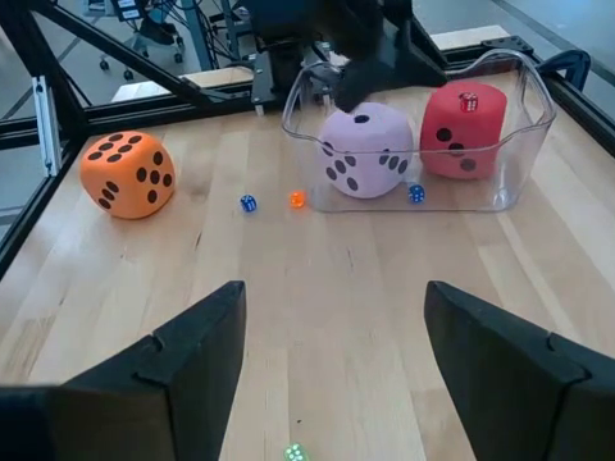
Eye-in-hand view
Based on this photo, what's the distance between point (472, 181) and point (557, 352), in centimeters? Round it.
41 cm.

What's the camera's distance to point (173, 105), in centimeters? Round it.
68 cm.

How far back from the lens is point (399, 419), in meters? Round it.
0.31 m.

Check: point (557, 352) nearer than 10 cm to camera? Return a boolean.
True

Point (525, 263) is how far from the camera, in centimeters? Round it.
39 cm.

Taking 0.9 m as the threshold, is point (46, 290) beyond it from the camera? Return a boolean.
False

